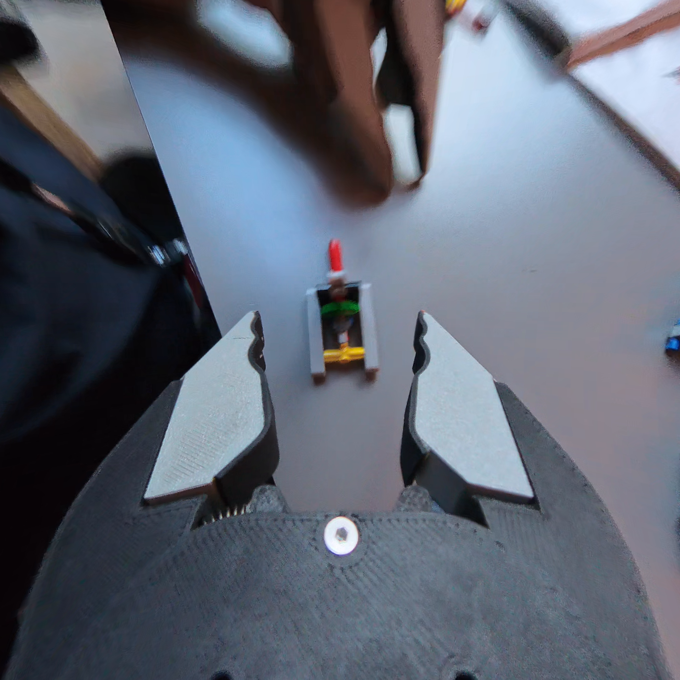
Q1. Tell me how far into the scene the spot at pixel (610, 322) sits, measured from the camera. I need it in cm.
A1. 18.5 cm.

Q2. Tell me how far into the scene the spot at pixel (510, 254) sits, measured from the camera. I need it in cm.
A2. 19.4 cm.

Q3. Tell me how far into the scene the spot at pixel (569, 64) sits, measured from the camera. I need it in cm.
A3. 23.1 cm.

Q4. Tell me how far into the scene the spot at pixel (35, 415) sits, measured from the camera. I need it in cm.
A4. 13.1 cm.

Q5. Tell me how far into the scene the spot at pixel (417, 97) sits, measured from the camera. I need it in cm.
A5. 17.2 cm.

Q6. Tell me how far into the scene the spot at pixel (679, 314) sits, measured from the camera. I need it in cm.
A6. 18.8 cm.

